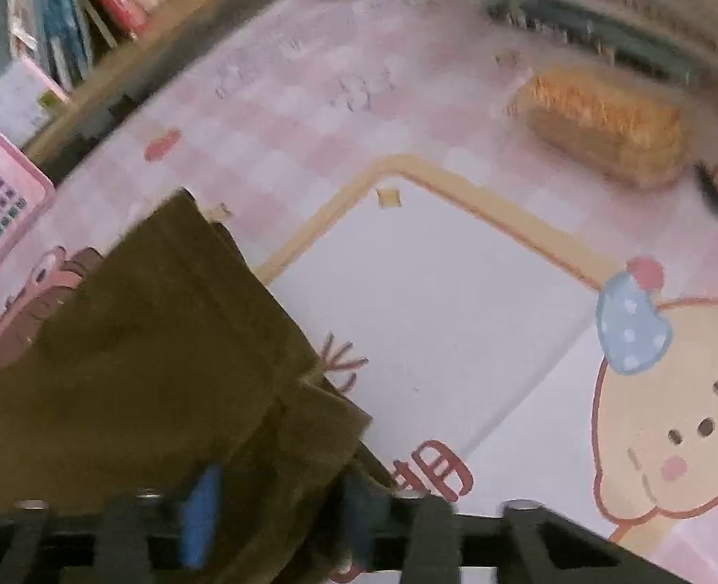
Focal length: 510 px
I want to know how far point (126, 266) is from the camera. Approximately 250 millimetres.
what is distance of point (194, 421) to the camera The depth is 204 millimetres.
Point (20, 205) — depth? Close to 418 millimetres.
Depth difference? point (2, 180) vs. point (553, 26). That's about 130 millimetres.
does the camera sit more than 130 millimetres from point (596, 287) yes
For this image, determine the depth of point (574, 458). It's about 155 millimetres away.
